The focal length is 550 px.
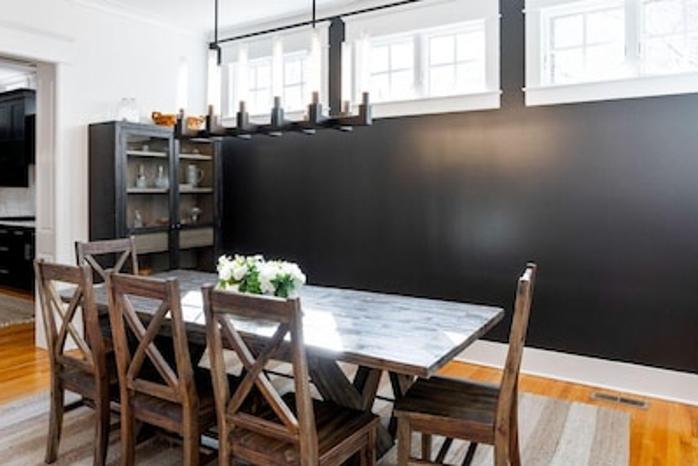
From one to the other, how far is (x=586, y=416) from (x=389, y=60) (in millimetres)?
2905

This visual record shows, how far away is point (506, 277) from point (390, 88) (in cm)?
174

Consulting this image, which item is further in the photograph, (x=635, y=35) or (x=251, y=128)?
(x=635, y=35)

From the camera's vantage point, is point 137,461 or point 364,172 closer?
point 137,461

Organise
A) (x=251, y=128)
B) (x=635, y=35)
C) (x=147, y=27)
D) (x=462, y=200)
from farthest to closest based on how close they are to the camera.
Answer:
(x=147, y=27) > (x=462, y=200) > (x=635, y=35) > (x=251, y=128)

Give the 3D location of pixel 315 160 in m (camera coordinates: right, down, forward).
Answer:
(-0.28, -0.63, 4.69)

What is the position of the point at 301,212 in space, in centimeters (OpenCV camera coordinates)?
(-41, -18, 481)

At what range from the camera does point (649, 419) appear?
3192mm

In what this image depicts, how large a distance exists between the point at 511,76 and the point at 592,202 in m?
1.02

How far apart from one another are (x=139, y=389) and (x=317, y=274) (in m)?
2.56

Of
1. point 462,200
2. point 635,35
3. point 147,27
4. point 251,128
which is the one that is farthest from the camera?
point 147,27

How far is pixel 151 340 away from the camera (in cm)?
217

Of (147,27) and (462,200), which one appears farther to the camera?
(147,27)

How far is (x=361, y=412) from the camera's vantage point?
224 cm

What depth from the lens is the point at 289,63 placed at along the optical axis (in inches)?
197

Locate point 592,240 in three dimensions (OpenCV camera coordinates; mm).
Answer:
(1582, 45, 3610)

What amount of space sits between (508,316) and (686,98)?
1.76 metres

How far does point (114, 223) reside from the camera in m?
4.31

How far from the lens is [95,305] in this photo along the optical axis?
7.72ft

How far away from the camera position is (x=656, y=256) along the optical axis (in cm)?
341

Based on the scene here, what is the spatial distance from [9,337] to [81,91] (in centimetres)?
222

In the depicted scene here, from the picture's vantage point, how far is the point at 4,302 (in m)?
6.12

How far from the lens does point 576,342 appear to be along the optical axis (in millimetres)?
3731
